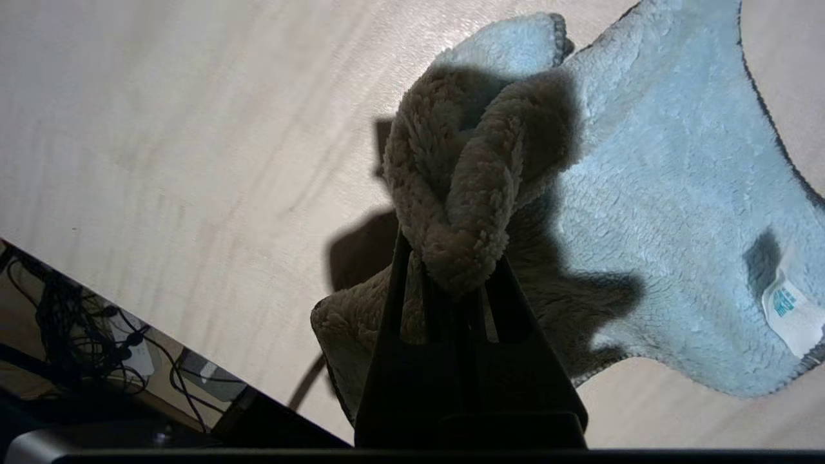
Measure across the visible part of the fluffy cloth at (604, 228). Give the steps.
Physical size ≈ 13.2 cm
Opposite edges: (604, 33), (604, 367)
Size in pixels = 367 - 33 = 334 px
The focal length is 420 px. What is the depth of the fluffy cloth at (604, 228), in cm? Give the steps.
Distance from the camera = focal length * physical size / size in pixels = 420 * 13.2 / 334 = 16.6 cm
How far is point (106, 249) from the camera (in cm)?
21.8
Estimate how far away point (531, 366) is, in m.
0.078
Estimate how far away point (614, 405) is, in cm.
20.5
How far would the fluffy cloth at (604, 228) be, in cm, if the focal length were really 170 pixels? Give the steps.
Distance from the camera = focal length * physical size / size in pixels = 170 * 13.2 / 334 = 6.7 cm
